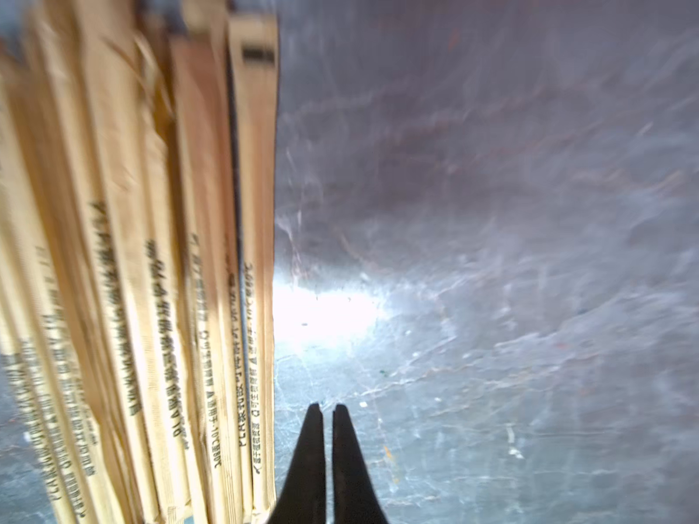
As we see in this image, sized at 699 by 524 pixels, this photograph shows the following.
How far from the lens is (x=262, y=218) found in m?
0.113

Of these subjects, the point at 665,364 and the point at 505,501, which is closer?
the point at 665,364

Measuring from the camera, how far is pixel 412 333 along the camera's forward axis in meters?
0.140

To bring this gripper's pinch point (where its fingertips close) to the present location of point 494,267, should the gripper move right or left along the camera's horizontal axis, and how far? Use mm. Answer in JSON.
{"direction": "right", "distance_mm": 68}

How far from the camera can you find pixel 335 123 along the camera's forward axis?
10.5 centimetres

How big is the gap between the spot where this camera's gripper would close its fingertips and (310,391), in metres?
0.054

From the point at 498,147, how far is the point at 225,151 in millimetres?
101

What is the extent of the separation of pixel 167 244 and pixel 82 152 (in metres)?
0.037

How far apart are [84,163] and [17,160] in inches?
0.99

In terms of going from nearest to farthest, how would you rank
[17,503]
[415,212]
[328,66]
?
[328,66], [415,212], [17,503]

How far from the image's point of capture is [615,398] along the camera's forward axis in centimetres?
16.8

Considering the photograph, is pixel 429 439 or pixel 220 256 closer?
pixel 220 256

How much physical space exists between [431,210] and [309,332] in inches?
2.86

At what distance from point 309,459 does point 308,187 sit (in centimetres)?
8.2

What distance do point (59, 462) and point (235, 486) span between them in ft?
0.297

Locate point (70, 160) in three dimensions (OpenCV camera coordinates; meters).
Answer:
(-0.094, -0.032, 0.093)

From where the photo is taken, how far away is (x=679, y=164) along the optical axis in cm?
12.4

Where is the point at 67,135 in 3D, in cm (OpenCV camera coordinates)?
(-9.2, -3.9, 9.0)

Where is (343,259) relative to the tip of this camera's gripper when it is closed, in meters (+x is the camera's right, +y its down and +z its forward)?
(0.003, -0.050, 0.028)

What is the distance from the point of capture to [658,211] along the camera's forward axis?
13.0cm

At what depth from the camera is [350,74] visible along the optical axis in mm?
100

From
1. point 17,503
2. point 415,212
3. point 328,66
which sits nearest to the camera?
point 328,66

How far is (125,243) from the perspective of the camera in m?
0.103

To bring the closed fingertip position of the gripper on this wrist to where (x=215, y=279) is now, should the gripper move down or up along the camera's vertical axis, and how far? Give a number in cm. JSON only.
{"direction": "up", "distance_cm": 4.3}

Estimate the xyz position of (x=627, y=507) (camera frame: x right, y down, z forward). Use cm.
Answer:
(17.9, 14.8, 20.5)

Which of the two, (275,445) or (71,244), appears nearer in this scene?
(71,244)

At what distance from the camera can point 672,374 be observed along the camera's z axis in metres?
0.166
